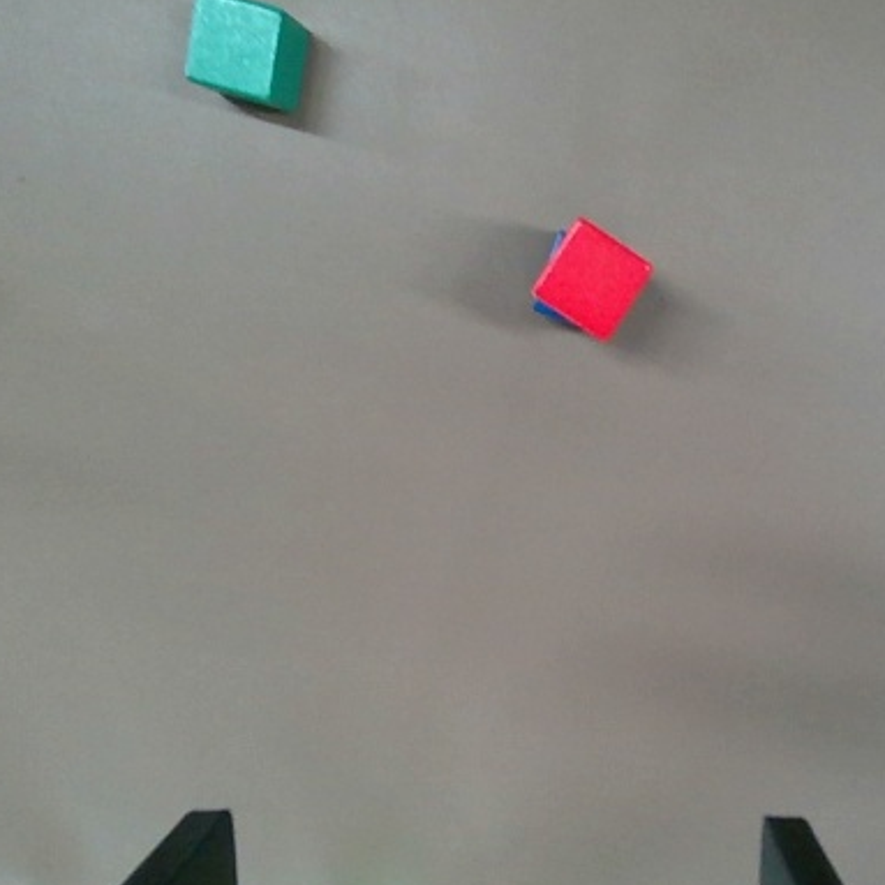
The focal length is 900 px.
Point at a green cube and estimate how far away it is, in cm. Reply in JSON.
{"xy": [250, 49], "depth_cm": 49.3}
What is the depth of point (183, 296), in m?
0.580
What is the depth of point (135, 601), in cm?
64.0
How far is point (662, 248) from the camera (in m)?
0.574
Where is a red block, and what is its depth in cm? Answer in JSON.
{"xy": [595, 278], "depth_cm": 49.7}
